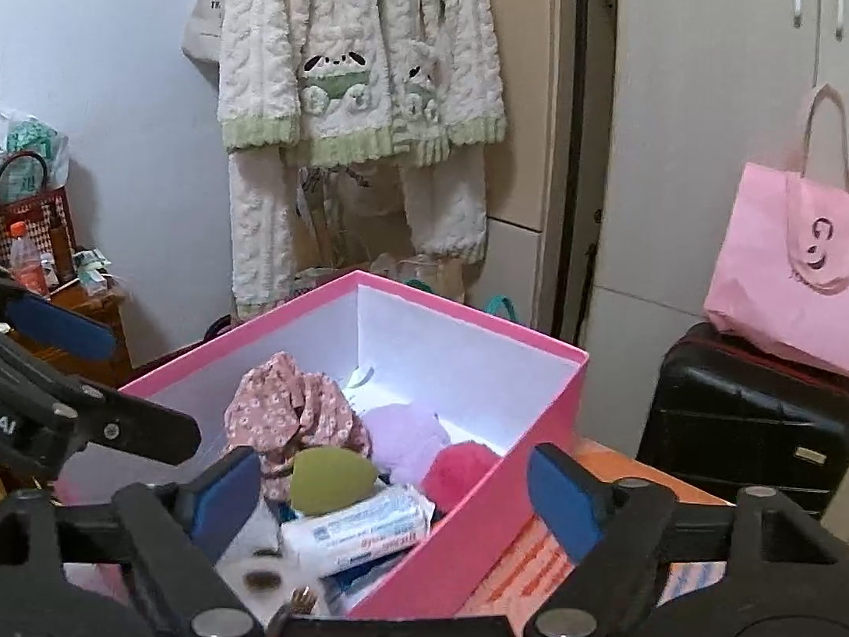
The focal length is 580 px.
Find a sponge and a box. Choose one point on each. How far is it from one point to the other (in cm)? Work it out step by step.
Sponge: at (330, 475), depth ≈ 33.1 cm
Box: at (504, 384), depth ≈ 41.3 cm
Offset in the image plane ≈ 12.5 cm
Depth offset = 41.3 − 33.1 = 8.2 cm
Total distance = √(offset in the image plane² + depth offset²) = √(12.5² + 8.2²) = 14.9 cm
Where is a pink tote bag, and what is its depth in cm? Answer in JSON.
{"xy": [815, 265], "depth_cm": 68.3}
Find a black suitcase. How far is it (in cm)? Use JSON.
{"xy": [737, 416], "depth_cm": 74.1}
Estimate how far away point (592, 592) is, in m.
0.062
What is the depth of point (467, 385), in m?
0.436
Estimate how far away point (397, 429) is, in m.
0.434
